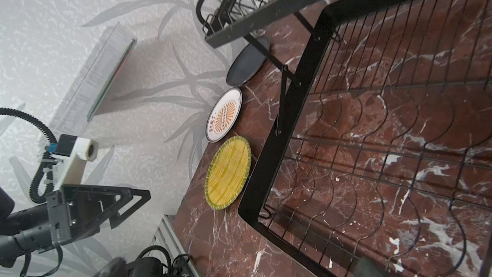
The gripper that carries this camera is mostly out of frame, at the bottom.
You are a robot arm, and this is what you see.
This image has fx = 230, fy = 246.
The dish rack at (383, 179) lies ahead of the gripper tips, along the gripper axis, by 192 mm.
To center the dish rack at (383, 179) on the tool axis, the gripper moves 193 mm right and 97 mm down.
